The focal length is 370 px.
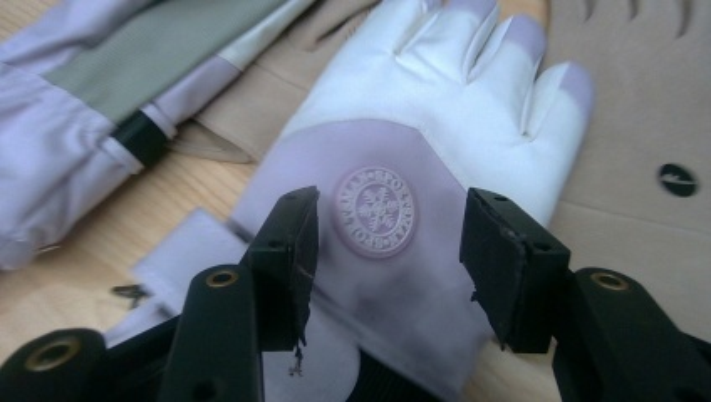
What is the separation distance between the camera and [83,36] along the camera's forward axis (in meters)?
0.159

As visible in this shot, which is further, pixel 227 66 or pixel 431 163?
pixel 227 66

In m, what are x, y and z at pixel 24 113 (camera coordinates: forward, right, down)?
(0.139, -0.126, -0.034)

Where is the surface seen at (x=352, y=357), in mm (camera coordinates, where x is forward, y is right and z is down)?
(96, 0, 41)

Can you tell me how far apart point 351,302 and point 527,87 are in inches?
4.25

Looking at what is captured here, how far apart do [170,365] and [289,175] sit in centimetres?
7.3

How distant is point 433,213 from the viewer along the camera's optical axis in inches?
4.10

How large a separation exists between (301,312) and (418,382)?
0.127 feet

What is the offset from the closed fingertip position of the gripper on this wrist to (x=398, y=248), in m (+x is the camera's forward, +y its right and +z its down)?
(0.004, 0.005, 0.009)

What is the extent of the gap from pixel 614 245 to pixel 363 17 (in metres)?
0.158

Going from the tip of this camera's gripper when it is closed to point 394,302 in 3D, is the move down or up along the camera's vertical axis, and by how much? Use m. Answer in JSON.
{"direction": "down", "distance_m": 0.020}

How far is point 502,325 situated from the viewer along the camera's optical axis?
76 mm

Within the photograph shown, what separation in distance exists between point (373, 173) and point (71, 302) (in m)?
0.128

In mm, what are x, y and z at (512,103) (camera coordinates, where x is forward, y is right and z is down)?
(134, 58, -36)

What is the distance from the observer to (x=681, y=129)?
0.152m

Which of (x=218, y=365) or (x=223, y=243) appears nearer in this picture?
(x=218, y=365)

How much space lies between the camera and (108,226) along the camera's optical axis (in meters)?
0.155

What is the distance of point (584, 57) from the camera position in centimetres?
17.3

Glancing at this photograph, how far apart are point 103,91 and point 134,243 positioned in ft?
0.211

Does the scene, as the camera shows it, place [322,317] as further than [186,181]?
No

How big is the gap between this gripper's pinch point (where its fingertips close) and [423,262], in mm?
20

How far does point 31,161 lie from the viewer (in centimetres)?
12.9

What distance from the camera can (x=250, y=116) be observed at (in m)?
0.176

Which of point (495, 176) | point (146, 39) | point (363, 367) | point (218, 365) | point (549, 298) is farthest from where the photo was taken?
point (146, 39)

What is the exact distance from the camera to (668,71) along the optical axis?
16.7cm

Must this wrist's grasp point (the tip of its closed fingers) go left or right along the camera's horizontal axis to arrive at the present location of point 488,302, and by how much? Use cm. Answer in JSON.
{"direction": "right", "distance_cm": 2.1}

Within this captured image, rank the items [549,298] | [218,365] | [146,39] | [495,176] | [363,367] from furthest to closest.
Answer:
[146,39] → [495,176] → [363,367] → [549,298] → [218,365]
